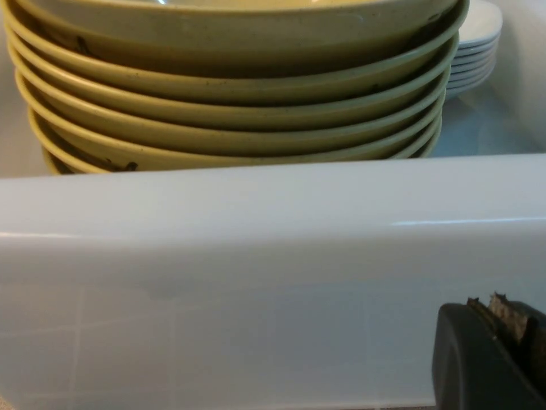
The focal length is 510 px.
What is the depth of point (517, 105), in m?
0.444
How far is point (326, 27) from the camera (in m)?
0.163
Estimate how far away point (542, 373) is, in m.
0.091
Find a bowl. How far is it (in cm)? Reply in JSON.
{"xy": [243, 39], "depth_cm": 16.2}
